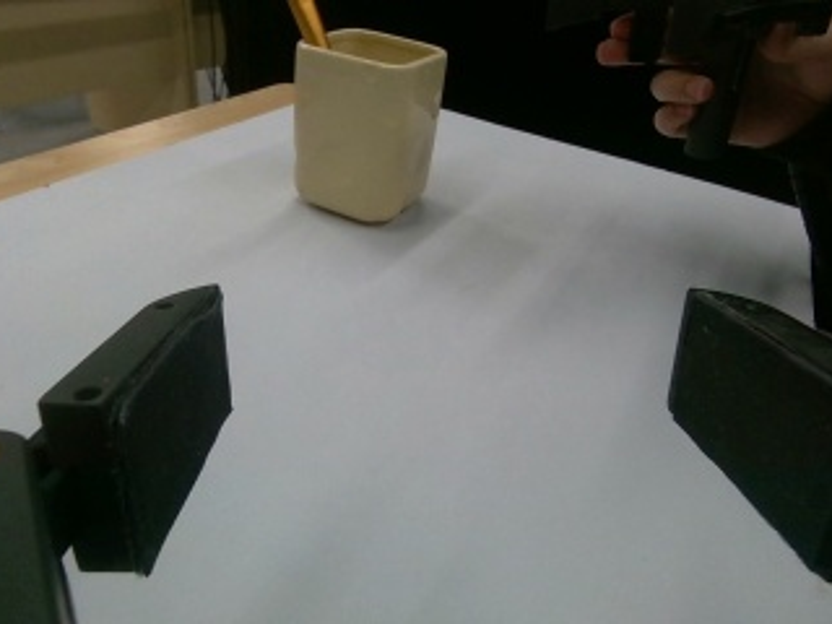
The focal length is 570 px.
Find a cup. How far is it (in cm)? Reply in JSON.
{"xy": [367, 81], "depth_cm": 34.2}
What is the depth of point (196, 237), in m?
0.37
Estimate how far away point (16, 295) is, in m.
0.30
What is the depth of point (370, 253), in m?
0.37
